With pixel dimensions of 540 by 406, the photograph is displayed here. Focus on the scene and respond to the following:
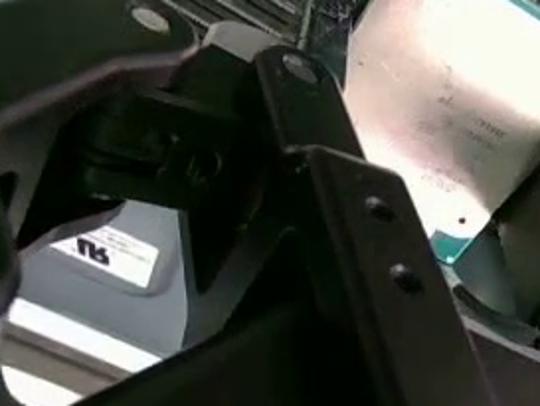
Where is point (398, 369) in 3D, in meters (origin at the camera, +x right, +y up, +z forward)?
(0.012, -0.015, 0.071)

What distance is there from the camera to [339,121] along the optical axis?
0.110 m

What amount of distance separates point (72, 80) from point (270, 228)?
2.9 cm

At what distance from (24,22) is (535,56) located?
95 mm

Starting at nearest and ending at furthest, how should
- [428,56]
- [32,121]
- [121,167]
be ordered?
[32,121]
[121,167]
[428,56]

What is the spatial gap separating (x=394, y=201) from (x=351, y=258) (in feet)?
0.047

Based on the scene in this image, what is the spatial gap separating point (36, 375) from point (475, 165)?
10.5cm

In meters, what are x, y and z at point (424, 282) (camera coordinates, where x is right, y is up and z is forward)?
(0.017, -0.009, 0.084)

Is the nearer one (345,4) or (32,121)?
(32,121)

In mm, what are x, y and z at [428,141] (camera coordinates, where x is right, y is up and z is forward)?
(31, 12, 151)

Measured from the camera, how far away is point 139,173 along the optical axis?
11.4 cm

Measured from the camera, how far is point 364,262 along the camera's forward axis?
82 mm

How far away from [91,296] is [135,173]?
0.082 metres

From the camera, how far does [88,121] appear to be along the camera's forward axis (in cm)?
10.7

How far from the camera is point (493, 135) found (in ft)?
0.492

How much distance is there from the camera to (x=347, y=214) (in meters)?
0.087

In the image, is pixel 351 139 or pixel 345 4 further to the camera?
pixel 345 4

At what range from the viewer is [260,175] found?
0.352ft

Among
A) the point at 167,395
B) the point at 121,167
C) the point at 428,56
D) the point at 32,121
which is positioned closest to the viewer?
the point at 167,395

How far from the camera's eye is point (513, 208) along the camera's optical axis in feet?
0.512

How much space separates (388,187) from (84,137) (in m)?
0.041

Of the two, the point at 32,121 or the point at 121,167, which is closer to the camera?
the point at 32,121

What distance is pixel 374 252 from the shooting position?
0.084 metres
